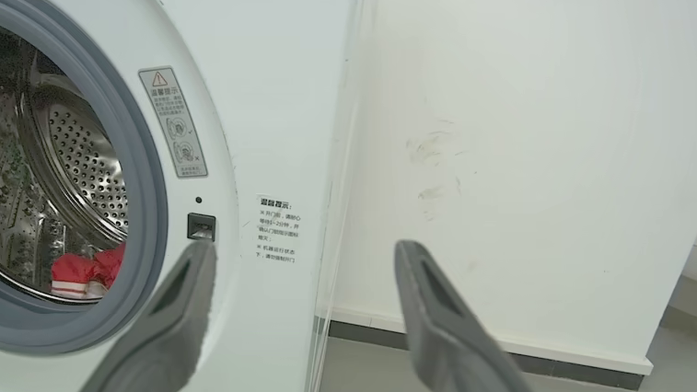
Tell me the distance from the viewpoint to the spot at <89, 155>. (Unit: centimetres) Number only.
Answer:
73.6
Could you check which is nearer to the camera, the spot at <208, 58> or the spot at <513, 72>?
Answer:
spot at <208, 58>
In terms of distance from the camera, by what margin does the spot at <597, 254> exceed the spot at <284, 283> (centimetres)? Number only.
Answer:
59.1
